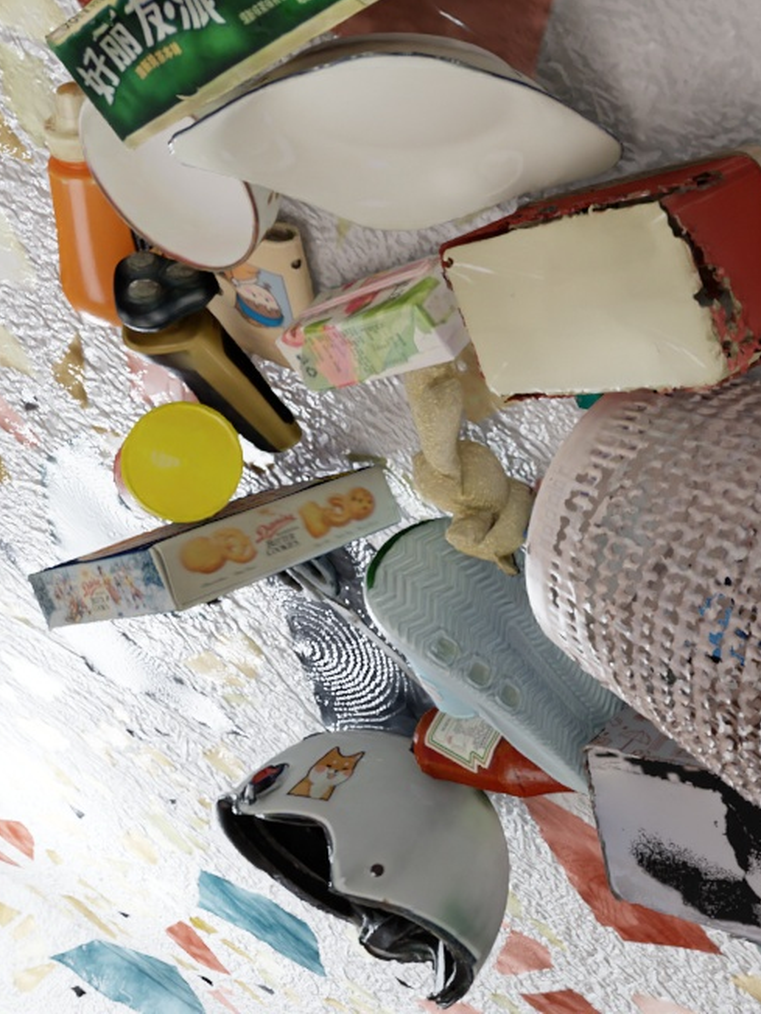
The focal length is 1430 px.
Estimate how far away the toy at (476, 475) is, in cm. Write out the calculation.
Edge pixels: (422, 368), (514, 573)
True size across the view ≈ 13.0 cm
Size in pixels = sqrt((514 - 422)^2 + (573 - 368)^2) = 225 px
Distance = focal length * true size / size in pixels = 1430 * 13.0 / 225 = 82.6 cm
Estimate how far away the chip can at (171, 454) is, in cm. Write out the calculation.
Edge pixels: (114, 464), (244, 463)
True size across the view ≈ 8.5 cm
Size in pixels = sqrt((244 - 114)^2 + (464 - 463)^2) = 130 px
Distance = focal length * true size / size in pixels = 1430 * 8.5 / 130 = 93.5 cm
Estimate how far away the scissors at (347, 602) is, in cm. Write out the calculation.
Edge pixels: (280, 574), (409, 671)
True size across the view ≈ 12.3 cm
Size in pixels = sqrt((409 - 280)^2 + (671 - 574)^2) = 161 px
Distance = focal length * true size / size in pixels = 1430 * 12.3 / 161 = 109.2 cm
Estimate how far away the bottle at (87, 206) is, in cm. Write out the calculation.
Edge pixels: (74, 83), (102, 321)
True size across the view ≈ 14.1 cm
Size in pixels = sqrt((102 - 74)^2 + (321 - 83)^2) = 240 px
Distance = focal length * true size / size in pixels = 1430 * 14.1 / 240 = 84.0 cm
